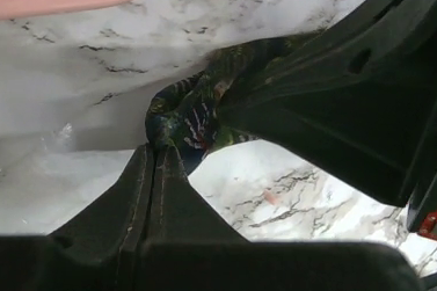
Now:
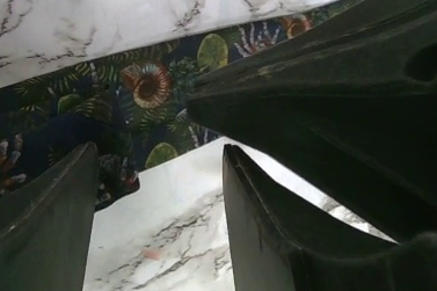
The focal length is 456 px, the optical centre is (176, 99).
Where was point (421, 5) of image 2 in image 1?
moved
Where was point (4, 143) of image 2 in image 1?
moved
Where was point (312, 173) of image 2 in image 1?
moved
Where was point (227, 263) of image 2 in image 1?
[323, 226]
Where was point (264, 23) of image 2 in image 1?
hidden
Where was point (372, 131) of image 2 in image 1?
moved
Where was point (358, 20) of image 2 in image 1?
moved
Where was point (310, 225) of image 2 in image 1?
on the gripper
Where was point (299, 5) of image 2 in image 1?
hidden
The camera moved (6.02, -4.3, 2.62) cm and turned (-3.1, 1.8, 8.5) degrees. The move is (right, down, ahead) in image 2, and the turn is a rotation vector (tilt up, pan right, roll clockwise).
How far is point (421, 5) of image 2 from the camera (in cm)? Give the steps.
In image 1: it moved, so can't triangulate
Estimated depth ~ 9.3 cm
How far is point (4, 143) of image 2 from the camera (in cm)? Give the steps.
In image 1: it moved, so can't triangulate
Estimated depth ~ 14.8 cm
